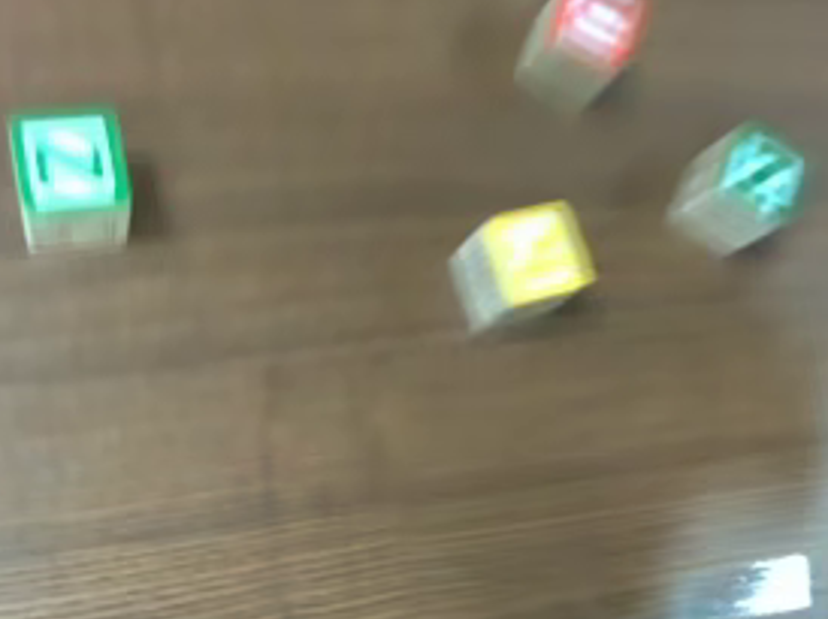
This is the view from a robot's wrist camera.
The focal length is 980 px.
The physical width of the green-N cube seen at column 71, row 161 comes out to 31 mm.
Along the camera's viewing axis, the green-N cube seen at column 71, row 161 is 279 mm out.
